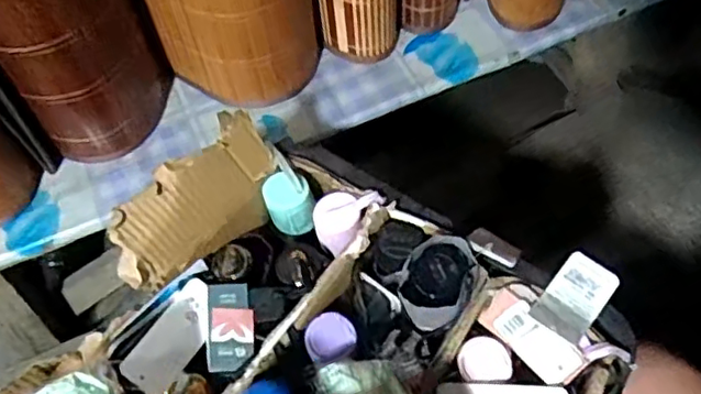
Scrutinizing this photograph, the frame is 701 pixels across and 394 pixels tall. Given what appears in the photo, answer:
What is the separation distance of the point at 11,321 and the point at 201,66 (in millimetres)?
481

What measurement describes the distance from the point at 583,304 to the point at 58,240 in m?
0.516

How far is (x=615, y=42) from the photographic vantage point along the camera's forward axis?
3.583 ft

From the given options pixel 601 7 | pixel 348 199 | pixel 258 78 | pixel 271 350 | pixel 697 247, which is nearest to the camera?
pixel 271 350

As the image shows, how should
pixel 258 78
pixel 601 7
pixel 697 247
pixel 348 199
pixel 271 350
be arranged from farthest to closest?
pixel 697 247 > pixel 601 7 > pixel 258 78 > pixel 348 199 > pixel 271 350

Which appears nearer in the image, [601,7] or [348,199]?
[348,199]

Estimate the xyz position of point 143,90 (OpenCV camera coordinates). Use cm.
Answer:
(-22.9, -11.7, 72.9)

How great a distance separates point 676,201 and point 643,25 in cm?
41.7

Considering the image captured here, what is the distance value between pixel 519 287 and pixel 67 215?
47.3 centimetres

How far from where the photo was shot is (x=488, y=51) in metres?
0.784

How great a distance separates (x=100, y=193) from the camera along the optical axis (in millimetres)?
712

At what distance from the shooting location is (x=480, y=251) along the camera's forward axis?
0.507 meters

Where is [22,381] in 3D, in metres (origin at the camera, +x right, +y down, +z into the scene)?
(-0.246, 0.138, 0.493)

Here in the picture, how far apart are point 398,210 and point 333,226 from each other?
0.056 m

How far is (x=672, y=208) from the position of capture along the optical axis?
111.2cm

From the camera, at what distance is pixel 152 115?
754 mm

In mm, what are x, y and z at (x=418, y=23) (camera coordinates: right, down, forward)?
(81, -208, 792)

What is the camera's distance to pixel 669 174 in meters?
1.152

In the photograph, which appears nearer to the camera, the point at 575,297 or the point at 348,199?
the point at 575,297

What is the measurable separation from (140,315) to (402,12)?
0.465 meters

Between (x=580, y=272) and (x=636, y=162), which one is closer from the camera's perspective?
(x=580, y=272)

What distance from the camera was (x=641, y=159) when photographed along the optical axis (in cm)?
116.9

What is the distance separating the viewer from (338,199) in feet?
1.812
